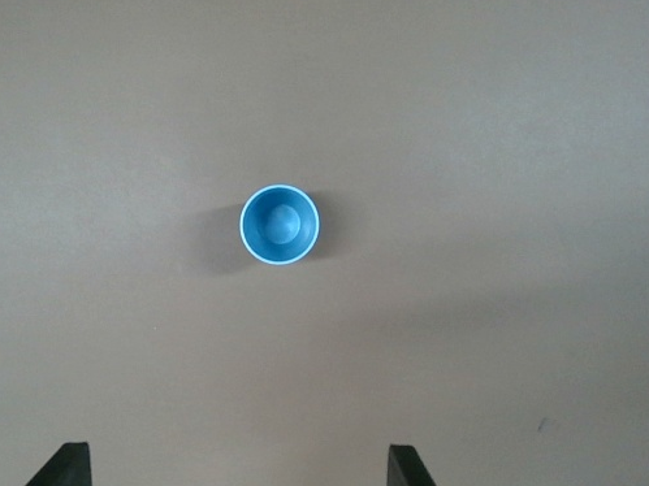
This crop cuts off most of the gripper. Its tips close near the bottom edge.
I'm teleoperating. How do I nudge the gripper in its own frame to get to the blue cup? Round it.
right by 1 inch / up by 4 inches / forward by 17 inches

